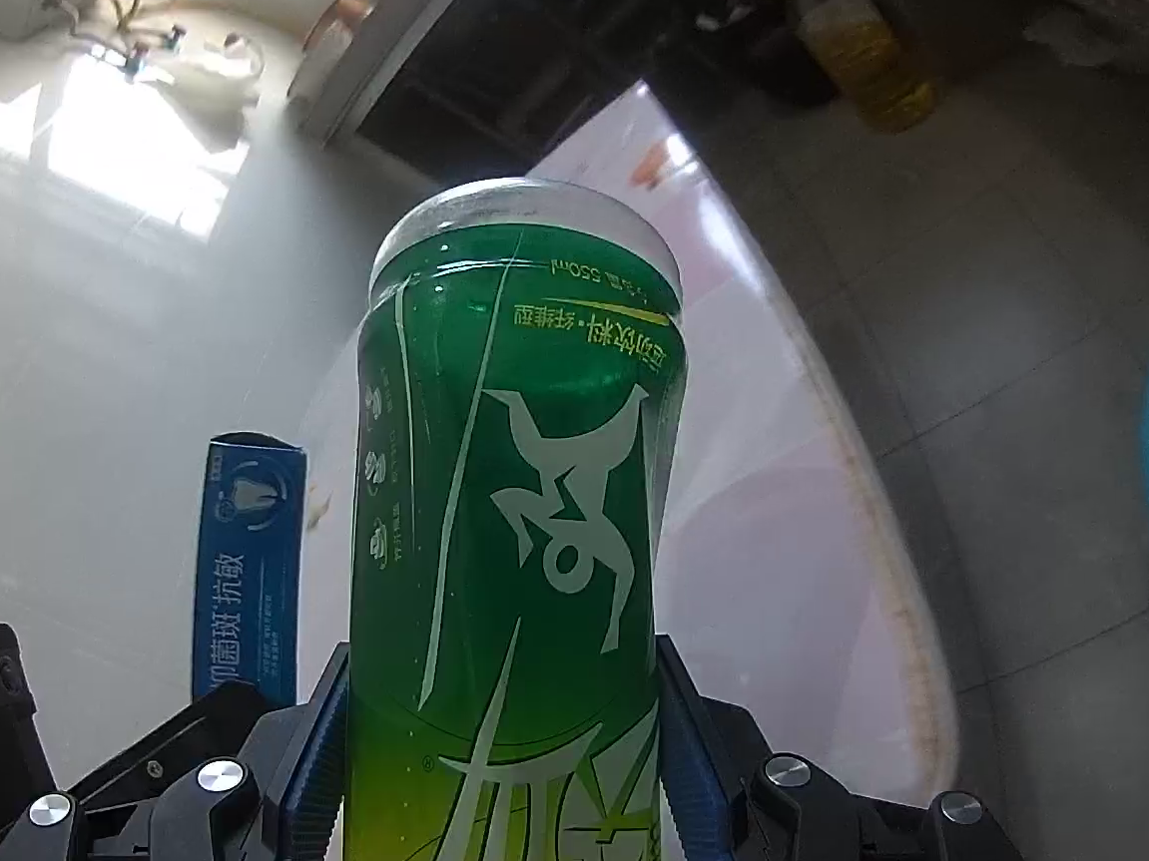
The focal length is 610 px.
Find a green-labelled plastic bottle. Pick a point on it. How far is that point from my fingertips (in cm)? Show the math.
Where the fingertips would meet: at (511, 671), depth ≈ 12.9 cm
Green-labelled plastic bottle: at (514, 569), depth ≈ 9.2 cm
Ahead = object depth − fingertip depth = 9.2 − 12.9 = -3.7 cm
Right of the fingertips ≈ 0.0 cm
Down from the fingertips ≈ -2.6 cm
Distance = √(ahead² + right² + down²) = √((-3.7)² + 0.0² + (-2.6)²) = 4.5 cm
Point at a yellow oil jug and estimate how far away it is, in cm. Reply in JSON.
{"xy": [873, 60], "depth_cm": 62.3}
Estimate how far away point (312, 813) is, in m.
0.080
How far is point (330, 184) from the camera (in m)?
1.067
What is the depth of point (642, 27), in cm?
105.5
